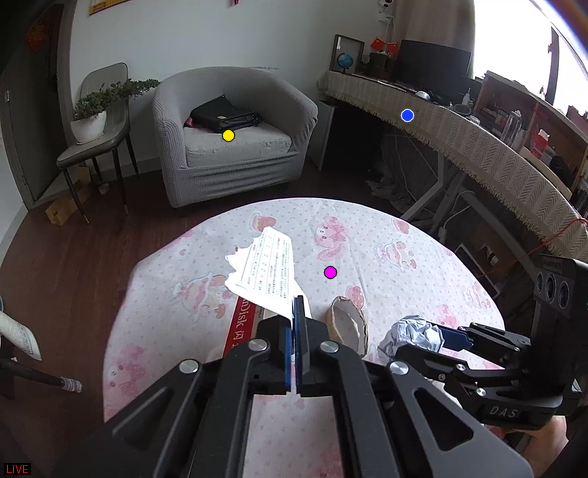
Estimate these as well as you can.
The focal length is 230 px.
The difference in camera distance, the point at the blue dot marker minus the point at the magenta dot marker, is 21.1 inches.
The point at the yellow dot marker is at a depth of 35.0 inches.
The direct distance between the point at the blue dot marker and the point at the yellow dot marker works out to 31.6 inches.
